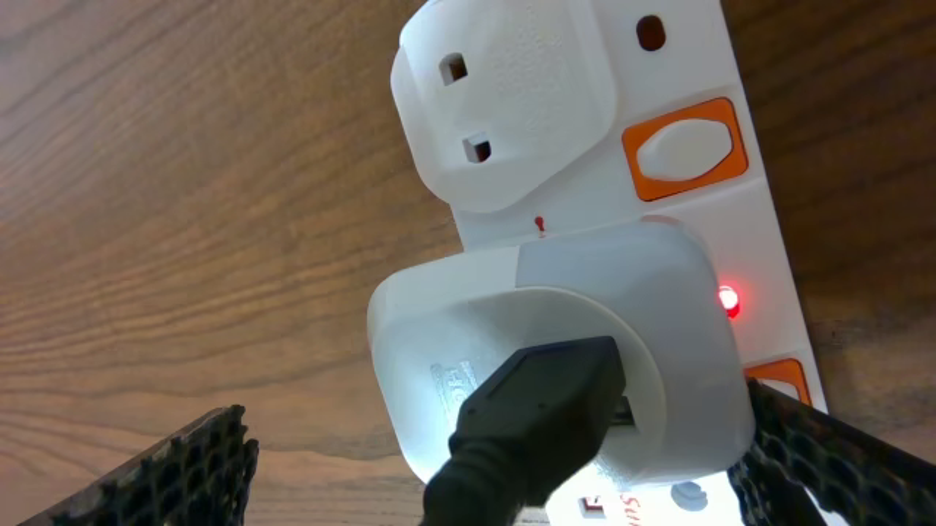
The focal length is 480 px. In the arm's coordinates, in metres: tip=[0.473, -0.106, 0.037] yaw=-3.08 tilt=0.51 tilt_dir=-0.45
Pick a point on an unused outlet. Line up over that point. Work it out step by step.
Unused outlet: pixel (454, 67)
Where the gripper would land: (462, 434)
Gap right in the image: about -0.013 m
Gap up in the image: about 0.074 m
Image right, in the arm's axes = (cos(yaw), sin(yaw)) = (cos(-3.08), sin(-3.08)) = (-0.998, -0.062)
Image up, in the arm's axes = (-sin(yaw), cos(yaw)) = (0.062, -0.998)
Move = gap right * image right + gap up * image up = -0.013 * (-0.998, -0.062) + 0.074 * (0.062, -0.998) = (0.018, -0.073) m
Target = tip + move = (0.473, -0.106) + (0.018, -0.073) = (0.491, -0.179) m
Length of the move = sqrt(0.018^2 + (-0.073)^2) = 0.075 m
Lined up before the move (within 0.02 m)? 0.075 >= 0.02, so no
